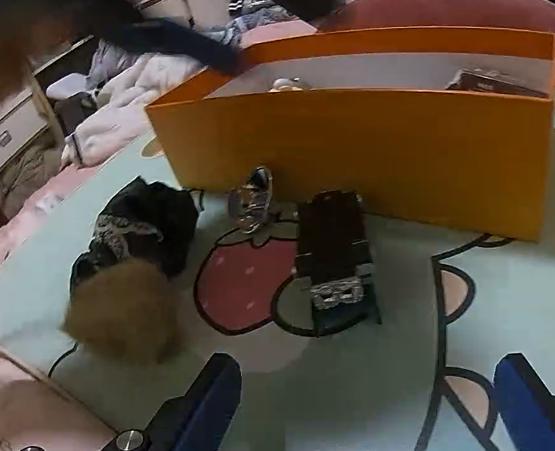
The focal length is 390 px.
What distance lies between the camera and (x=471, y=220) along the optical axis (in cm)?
16.0

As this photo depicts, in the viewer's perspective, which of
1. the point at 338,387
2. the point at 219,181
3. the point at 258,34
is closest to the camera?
the point at 338,387

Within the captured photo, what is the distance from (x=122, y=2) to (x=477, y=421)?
0.223 metres

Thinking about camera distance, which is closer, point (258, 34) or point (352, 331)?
point (352, 331)

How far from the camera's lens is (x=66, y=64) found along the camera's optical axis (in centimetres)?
174.0

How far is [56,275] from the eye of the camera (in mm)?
263

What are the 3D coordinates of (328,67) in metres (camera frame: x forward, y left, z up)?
(0.286, -0.035, 0.123)

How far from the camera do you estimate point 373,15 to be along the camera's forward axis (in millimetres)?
366

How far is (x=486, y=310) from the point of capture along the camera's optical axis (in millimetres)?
130

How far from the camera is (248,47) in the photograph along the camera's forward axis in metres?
0.314

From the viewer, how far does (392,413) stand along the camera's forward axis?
0.373 feet

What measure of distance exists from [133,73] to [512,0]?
3.334ft

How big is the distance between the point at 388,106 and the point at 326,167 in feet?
0.167

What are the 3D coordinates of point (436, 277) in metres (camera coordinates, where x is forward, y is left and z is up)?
(0.151, -0.065, -0.021)

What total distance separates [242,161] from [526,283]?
16.0cm

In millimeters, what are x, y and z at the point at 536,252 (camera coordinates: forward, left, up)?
(141, -110, -10)

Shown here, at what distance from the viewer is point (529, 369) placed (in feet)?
0.272

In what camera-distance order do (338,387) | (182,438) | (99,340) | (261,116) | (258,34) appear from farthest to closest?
1. (258,34)
2. (261,116)
3. (99,340)
4. (338,387)
5. (182,438)

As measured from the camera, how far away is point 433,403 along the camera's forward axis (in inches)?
4.37

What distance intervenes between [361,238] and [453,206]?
48 millimetres

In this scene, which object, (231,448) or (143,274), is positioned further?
(143,274)

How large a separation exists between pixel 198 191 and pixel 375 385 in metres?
0.189

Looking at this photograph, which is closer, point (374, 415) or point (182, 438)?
point (182, 438)
